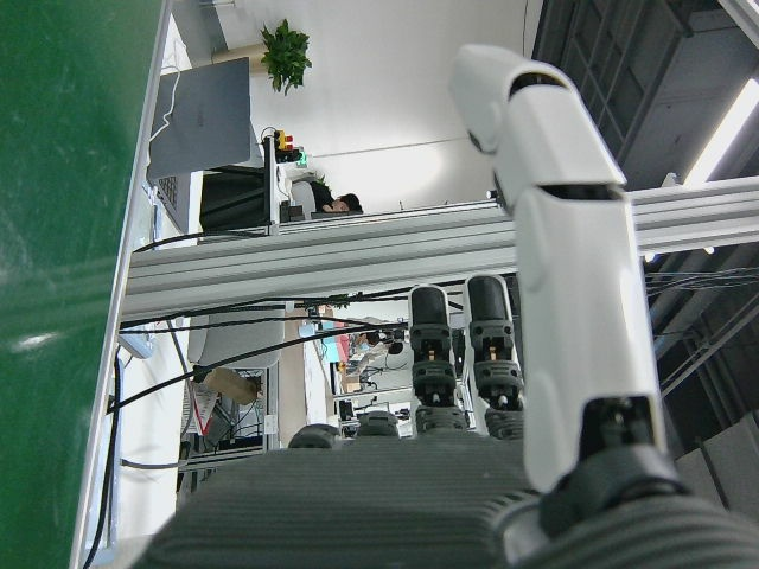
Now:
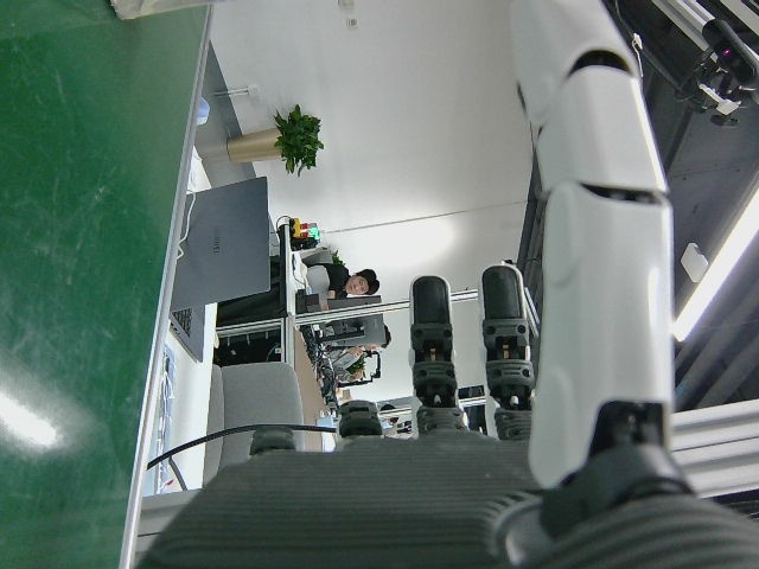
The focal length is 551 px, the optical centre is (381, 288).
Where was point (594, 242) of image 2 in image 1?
moved
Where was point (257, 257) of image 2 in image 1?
[240, 132]
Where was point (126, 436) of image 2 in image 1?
[127, 147]
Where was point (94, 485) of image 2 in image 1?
[106, 158]
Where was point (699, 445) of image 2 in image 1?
hidden
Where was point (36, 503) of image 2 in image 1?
[69, 130]
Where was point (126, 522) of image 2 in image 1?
[129, 204]
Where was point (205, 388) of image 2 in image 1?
hidden
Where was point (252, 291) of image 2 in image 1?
[233, 160]
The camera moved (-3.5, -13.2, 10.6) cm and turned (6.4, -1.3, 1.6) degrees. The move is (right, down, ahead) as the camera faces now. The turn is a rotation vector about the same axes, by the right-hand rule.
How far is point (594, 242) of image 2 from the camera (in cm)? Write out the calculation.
Match in image 1: it moved, so can't triangulate
Depth ≈ 10.6 cm
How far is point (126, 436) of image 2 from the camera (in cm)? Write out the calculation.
Match in image 1: (127, 147)
Lens distortion: small
With the camera's turn undone = (127, 147) rotated by (-6.4, 1.3, -1.6) degrees = (144, 219)
Parallax in y = 219 - 436 = -217 px
Pixels from centre = 219 - 288 = -69 px
Depth = (focal length · move down - pixels from centre · move ahead) / parallax = (551 · (-13.2) - (-69) · 10.6) / (-217) = (-7273.2 - (-731.4)) / (-217) = -6541.8 / (-217) = 30.1 cm
